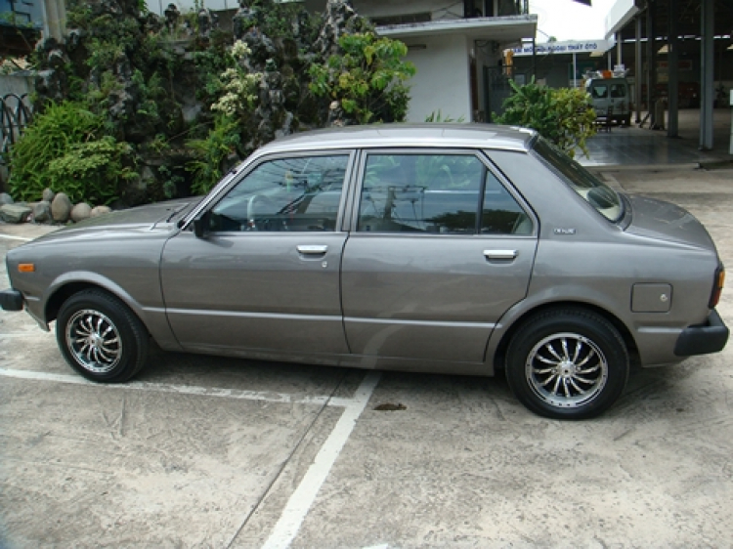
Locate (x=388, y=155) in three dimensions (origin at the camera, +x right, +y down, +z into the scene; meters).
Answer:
(0.14, -0.73, 4.25)

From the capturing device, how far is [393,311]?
4.11 m

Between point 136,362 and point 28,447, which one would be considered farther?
point 136,362

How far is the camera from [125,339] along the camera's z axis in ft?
15.3

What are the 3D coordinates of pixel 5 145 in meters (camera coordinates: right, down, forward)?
(-6.38, -2.29, 12.20)

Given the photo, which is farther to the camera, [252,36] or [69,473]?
[252,36]

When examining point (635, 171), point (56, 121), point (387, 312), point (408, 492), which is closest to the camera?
point (408, 492)

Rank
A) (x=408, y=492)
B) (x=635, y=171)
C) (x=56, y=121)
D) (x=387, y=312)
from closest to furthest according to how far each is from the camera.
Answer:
(x=408, y=492), (x=387, y=312), (x=56, y=121), (x=635, y=171)

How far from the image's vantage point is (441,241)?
404cm

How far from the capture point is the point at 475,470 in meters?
3.61

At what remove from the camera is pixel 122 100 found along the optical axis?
1138 centimetres

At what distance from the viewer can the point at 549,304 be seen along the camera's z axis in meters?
3.94

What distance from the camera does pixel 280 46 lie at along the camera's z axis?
12586 millimetres

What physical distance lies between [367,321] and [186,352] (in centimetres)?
143

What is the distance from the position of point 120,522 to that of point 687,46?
2110 inches

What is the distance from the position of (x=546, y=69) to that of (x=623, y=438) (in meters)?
38.1

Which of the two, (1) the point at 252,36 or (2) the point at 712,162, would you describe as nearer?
(1) the point at 252,36

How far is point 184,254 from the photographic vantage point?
14.6ft

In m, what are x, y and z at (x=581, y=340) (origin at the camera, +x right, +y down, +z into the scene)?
(1.21, 0.37, 3.91)

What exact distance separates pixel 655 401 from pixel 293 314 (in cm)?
233

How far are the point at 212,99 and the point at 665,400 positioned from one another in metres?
10.1

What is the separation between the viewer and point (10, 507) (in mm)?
3451

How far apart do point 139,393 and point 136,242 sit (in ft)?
3.36
